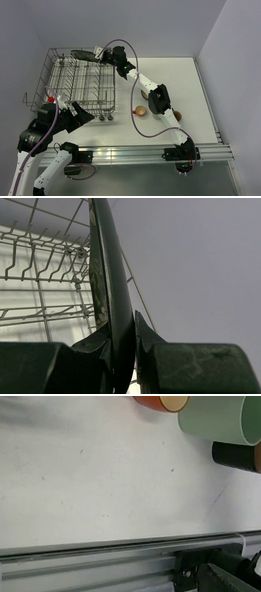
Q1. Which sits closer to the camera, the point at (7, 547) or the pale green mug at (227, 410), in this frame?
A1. the point at (7, 547)

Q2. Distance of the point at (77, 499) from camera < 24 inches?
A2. yes

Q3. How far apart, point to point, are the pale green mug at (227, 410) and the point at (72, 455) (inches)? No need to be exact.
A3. 8 inches

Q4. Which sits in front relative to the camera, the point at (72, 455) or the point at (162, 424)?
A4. the point at (72, 455)

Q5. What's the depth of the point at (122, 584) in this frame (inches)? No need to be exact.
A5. 21 inches

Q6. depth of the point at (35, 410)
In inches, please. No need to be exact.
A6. 15 inches

